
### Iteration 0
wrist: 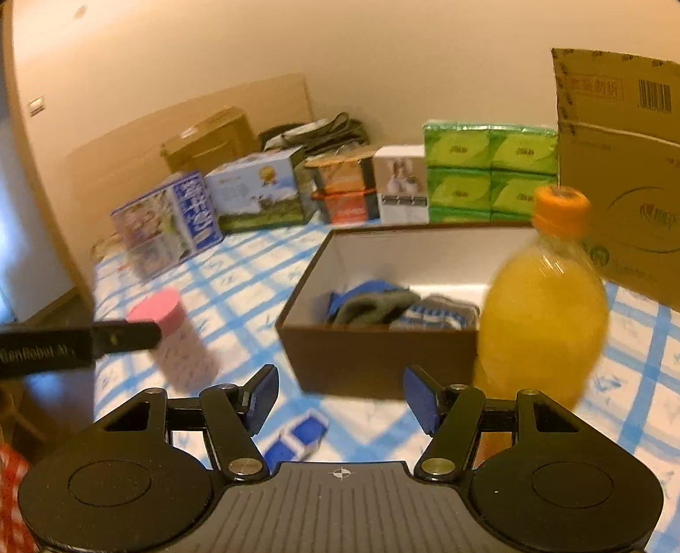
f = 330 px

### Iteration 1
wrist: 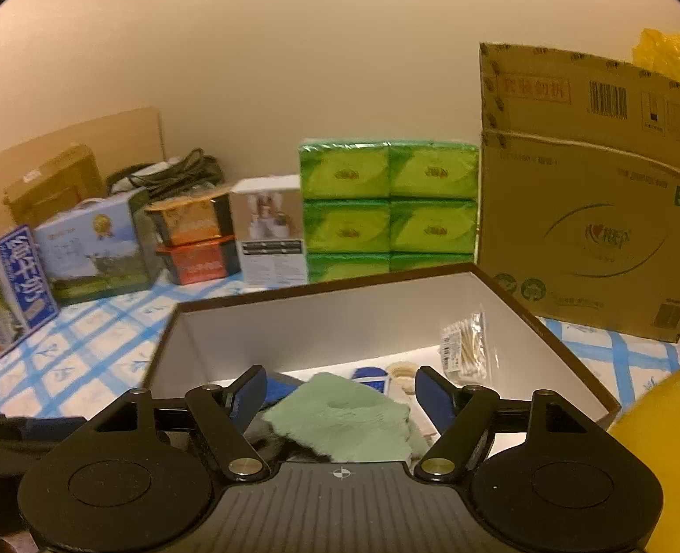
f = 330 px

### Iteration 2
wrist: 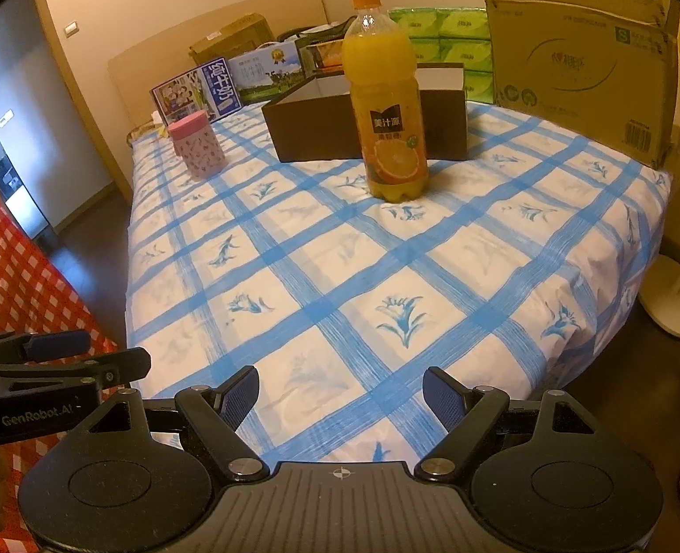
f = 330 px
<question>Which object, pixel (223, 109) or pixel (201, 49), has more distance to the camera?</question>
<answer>Pixel (201, 49), I'd say.</answer>
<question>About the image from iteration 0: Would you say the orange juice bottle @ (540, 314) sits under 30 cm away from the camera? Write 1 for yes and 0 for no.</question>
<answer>1</answer>
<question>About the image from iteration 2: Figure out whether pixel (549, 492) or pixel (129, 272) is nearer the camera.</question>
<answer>Should be pixel (549, 492).</answer>
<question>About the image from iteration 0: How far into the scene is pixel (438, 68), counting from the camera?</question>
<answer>I'd say 106 cm.</answer>
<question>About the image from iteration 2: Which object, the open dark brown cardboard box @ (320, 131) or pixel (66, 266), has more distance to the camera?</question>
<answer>Pixel (66, 266) is the farther one.</answer>
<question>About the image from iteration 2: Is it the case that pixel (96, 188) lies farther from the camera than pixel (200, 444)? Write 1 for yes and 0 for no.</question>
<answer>1</answer>
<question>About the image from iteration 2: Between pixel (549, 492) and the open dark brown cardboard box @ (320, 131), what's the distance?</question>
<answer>I get 56 cm.</answer>
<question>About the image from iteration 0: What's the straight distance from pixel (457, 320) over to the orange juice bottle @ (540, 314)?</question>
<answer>27 cm or so.</answer>
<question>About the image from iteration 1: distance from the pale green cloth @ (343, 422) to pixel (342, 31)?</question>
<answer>roughly 113 cm</answer>
